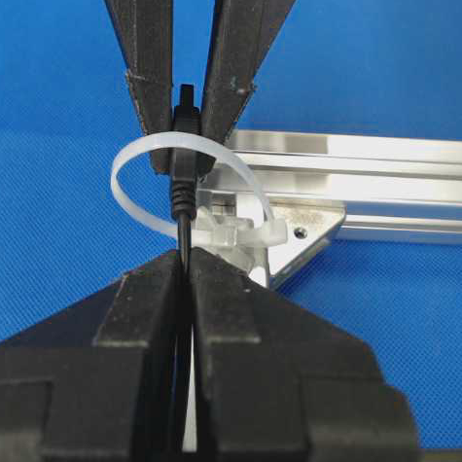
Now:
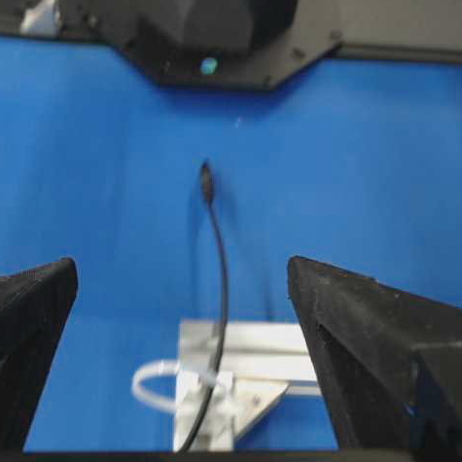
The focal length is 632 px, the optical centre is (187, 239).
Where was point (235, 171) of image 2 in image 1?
out of view
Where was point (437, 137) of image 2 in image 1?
out of view
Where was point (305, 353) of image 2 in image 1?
[372, 170]
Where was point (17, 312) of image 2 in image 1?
on the gripper
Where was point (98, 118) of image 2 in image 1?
out of view
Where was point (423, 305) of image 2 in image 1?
on the gripper
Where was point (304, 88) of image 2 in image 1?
out of view
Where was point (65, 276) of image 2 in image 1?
on the gripper
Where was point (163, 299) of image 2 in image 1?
hidden
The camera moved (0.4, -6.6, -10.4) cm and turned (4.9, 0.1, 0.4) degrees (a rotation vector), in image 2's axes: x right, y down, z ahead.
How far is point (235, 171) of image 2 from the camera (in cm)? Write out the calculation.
In image 1: out of view, so can't triangulate
Depth ≈ 44.4 cm
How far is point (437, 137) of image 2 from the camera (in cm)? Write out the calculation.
In image 1: out of view, so can't triangulate
Depth ≈ 47.2 cm
